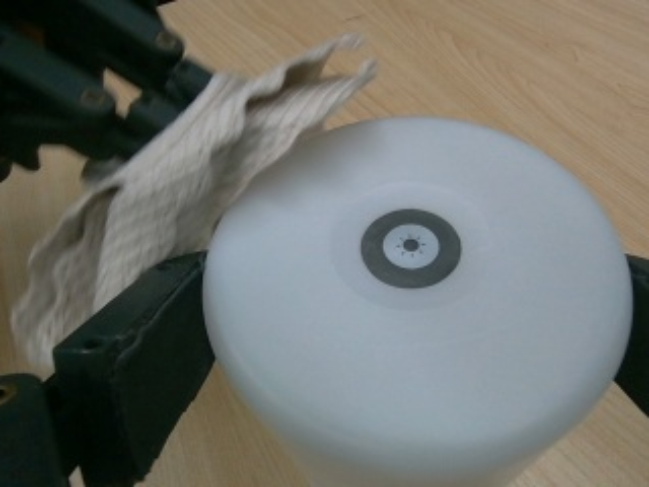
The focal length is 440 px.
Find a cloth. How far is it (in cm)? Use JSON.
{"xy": [145, 218], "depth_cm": 10.3}
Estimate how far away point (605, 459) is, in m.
0.168
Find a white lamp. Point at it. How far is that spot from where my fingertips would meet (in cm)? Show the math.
Where the fingertips would meet: at (401, 268), depth ≈ 11.2 cm
White lamp: at (418, 299), depth ≈ 7.0 cm
Forward = object depth - fingertip depth = 7.0 - 11.2 = -4.2 cm
Right of the fingertips ≈ -0.1 cm
Down from the fingertips ≈ 0.2 cm
Distance = √(forward² + right² + down²) = √((-4.2)² + (-0.1)² + 0.2²) = 4.2 cm
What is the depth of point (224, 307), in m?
0.072
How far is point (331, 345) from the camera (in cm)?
6.6
